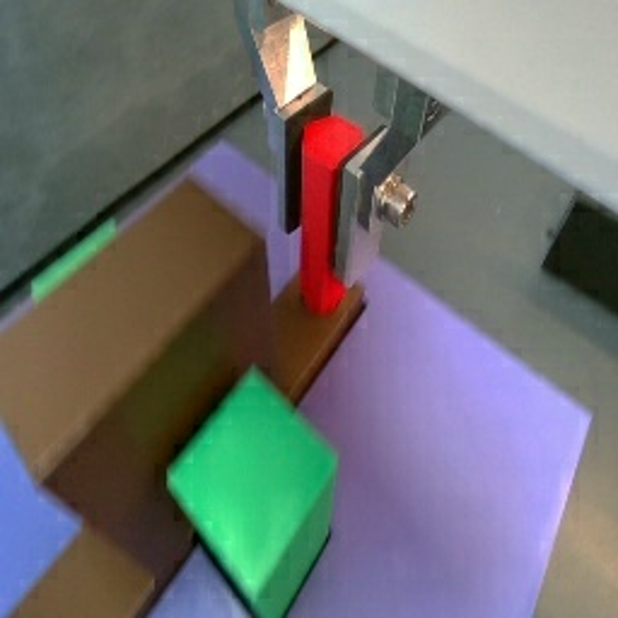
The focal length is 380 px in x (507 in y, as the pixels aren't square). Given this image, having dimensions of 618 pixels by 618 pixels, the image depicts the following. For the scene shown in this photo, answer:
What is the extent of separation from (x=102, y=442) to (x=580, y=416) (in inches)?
6.94

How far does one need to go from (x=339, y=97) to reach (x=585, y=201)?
22.6 centimetres

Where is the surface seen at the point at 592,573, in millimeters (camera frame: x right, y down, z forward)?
(137, 92, 177)

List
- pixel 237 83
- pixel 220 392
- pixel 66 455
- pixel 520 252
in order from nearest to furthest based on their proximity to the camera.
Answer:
pixel 66 455 → pixel 220 392 → pixel 520 252 → pixel 237 83

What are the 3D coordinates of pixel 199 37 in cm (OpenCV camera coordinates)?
(-9.0, -18.0, 32.9)

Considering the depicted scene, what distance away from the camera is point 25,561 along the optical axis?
0.428ft

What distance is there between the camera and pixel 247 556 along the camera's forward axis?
0.08 meters

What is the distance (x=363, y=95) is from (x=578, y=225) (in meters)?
0.22

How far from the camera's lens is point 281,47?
0.404 feet

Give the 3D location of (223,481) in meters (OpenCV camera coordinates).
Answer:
(-0.019, 0.031, 0.090)

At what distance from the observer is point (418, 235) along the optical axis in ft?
0.93

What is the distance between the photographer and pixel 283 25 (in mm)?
122

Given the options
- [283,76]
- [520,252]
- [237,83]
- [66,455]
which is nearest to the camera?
[66,455]

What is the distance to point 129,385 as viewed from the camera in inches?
2.96

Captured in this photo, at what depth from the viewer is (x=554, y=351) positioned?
23.4 centimetres

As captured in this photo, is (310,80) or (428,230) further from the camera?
(428,230)

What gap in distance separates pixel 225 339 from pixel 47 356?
3.8cm

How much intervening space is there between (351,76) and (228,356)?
0.36 metres

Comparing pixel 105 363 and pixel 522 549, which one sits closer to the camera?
pixel 105 363

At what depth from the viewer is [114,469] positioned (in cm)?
8.2

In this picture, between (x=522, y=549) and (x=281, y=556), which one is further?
(x=522, y=549)

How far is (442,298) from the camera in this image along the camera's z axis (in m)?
0.25
